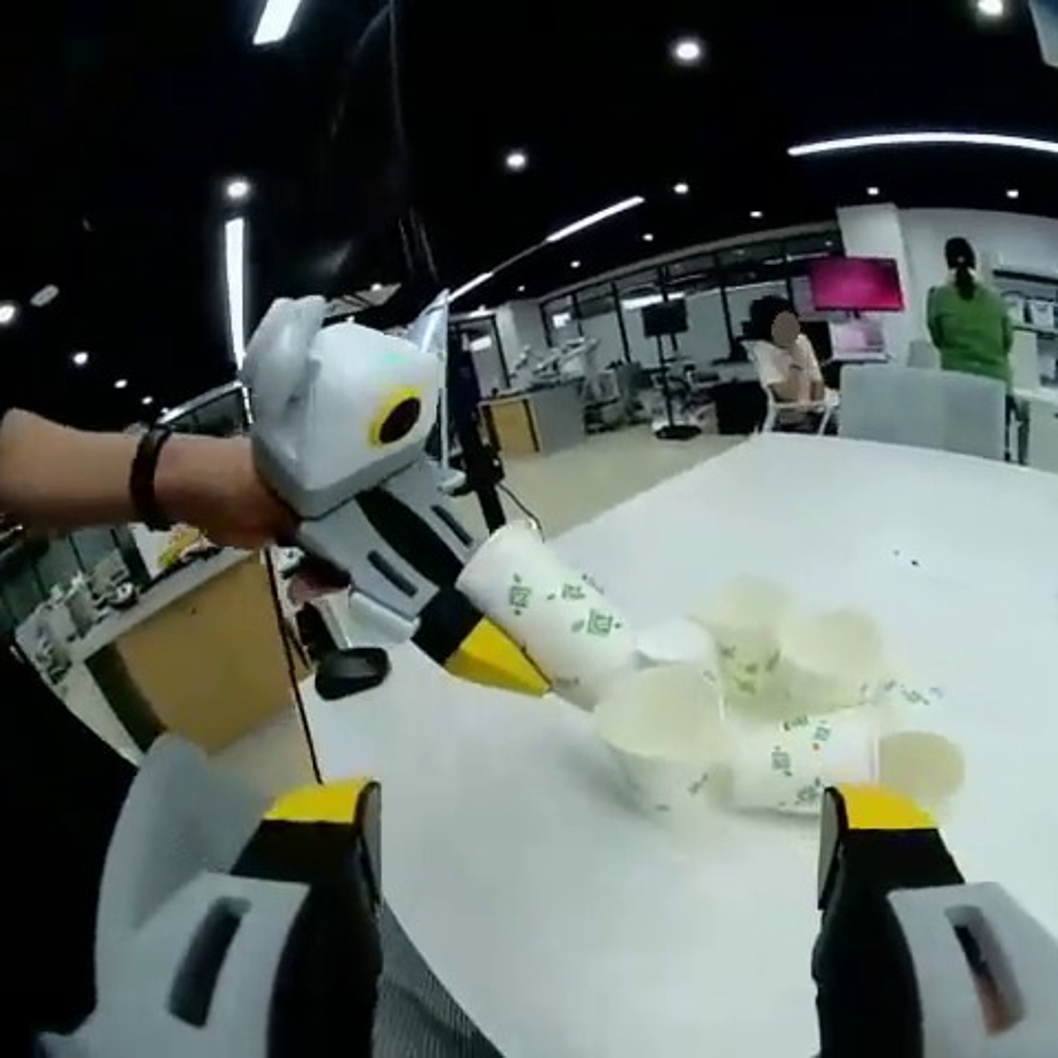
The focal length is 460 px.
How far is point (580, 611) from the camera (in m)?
0.210
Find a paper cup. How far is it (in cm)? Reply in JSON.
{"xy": [519, 583], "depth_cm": 20.9}
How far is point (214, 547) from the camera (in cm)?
137.1
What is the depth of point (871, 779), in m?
0.201
